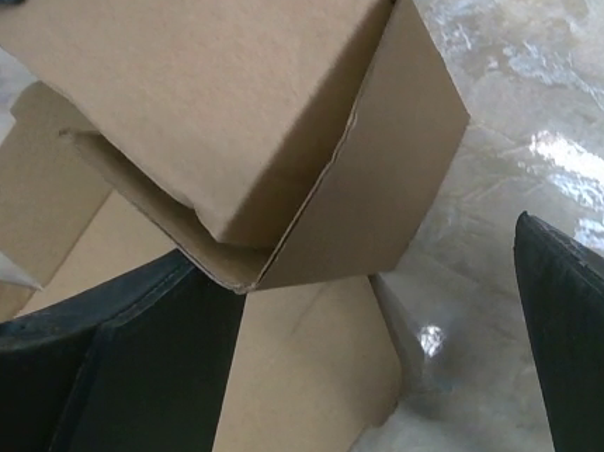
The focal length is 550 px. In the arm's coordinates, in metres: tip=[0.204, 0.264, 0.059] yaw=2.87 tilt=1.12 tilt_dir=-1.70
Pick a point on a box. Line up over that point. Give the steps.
Box: pixel (263, 86)
Spot straight below the gripper: (379, 228)
Offset right in the image: about -0.005 m
Offset up in the image: about 0.020 m
Image right, in the arm's axes = (cos(yaw), sin(yaw)) = (cos(2.87), sin(2.87)) = (-0.963, 0.268)
Image up, in the arm's axes = (-sin(yaw), cos(yaw)) = (-0.268, -0.963)
Move = offset right * image right + offset up * image up = -0.005 * (-0.963, 0.268) + 0.020 * (-0.268, -0.963) = (-0.001, -0.021) m
Goal = tip + move = (0.204, 0.264) + (-0.001, -0.021) = (0.203, 0.243) m
Distance to move = sqrt((-0.001)^2 + (-0.021)^2) = 0.021 m
Lined up already (within 0.02 m)? 0.021 >= 0.02, so no
